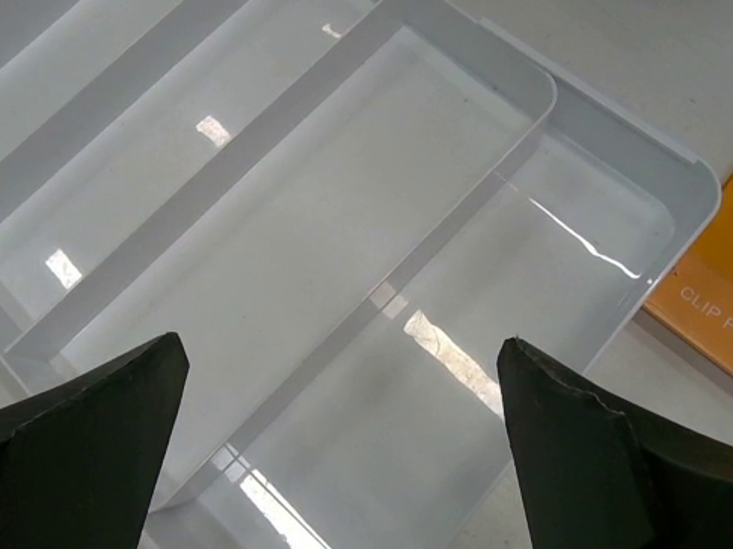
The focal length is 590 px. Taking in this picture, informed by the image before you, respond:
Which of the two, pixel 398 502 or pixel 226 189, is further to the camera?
pixel 226 189

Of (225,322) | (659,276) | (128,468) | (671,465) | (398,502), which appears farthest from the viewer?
(225,322)

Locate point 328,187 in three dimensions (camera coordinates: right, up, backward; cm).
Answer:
(-2.0, 4.4, -30.2)

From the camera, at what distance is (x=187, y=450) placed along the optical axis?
271mm

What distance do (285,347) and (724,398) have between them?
7.87 inches

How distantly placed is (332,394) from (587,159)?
6.77 inches

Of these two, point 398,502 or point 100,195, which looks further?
point 100,195

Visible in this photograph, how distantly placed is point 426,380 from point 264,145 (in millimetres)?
143

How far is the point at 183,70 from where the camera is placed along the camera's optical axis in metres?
0.329

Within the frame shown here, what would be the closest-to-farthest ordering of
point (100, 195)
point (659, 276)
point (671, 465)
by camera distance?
point (671, 465)
point (659, 276)
point (100, 195)

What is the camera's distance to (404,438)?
0.868 feet

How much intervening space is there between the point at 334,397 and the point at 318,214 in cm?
9.1

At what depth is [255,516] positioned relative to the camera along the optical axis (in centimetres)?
26.0

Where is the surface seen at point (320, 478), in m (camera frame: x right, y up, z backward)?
(-0.021, -0.092, -0.262)

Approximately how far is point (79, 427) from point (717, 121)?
0.318 meters

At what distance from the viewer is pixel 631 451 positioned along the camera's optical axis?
79mm

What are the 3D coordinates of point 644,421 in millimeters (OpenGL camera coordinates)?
(44, -23, -92)

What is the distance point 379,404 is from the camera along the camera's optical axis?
269 mm

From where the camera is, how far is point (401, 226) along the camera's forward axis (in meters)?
0.293

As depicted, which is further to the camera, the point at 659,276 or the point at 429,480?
the point at 429,480

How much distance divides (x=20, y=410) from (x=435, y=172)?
0.236 metres

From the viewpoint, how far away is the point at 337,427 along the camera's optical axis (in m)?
0.268

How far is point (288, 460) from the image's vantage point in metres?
0.266
